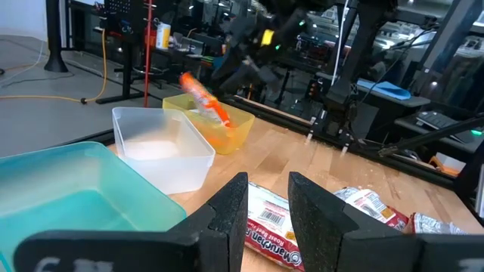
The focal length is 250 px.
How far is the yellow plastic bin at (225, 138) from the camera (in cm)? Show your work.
Actual size ≈ 19.5 cm
Edges: (162, 105), (245, 138)
Apparent size = √((245 − 162)² + (138 − 105)²) = 89 px
Depth = focal length × actual size / apparent size = 250 × 19.5 / 89 = 54.8 cm
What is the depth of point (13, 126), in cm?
180.4
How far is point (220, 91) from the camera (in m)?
0.52
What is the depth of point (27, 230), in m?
0.25
